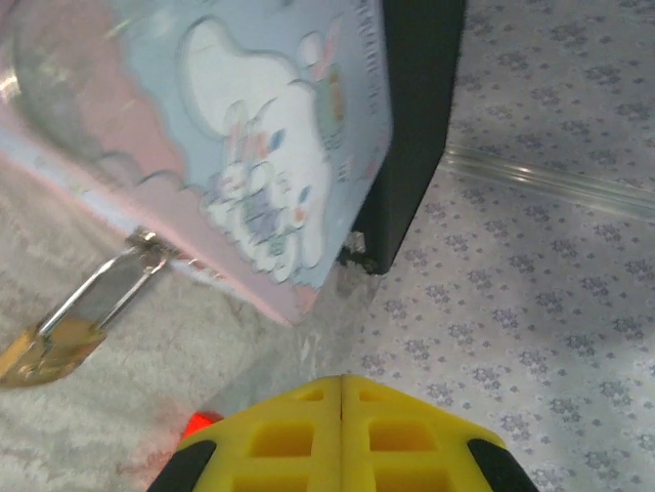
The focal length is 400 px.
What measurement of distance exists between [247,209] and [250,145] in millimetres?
21

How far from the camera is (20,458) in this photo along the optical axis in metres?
0.168

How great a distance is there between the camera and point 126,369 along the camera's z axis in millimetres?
208

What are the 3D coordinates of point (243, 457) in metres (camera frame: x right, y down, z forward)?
(-0.013, 0.031, 0.059)

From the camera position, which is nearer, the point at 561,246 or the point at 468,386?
the point at 468,386

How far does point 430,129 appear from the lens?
37.0 centimetres

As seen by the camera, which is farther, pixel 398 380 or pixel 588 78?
pixel 398 380

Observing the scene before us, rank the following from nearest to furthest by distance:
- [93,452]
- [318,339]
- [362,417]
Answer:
[362,417], [93,452], [318,339]

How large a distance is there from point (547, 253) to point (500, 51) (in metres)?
0.385

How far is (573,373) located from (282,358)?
55.6 cm

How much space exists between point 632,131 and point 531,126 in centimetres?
15.6

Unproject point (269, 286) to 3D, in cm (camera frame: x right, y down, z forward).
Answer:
(-2.5, 1.6, 16.1)

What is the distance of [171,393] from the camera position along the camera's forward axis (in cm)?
25.0

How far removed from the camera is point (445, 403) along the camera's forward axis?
0.704 meters

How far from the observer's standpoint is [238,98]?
0.108m

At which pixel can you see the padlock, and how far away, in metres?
[56,349], 0.142 metres

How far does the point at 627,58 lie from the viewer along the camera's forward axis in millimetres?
562

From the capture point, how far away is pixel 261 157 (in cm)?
12.7
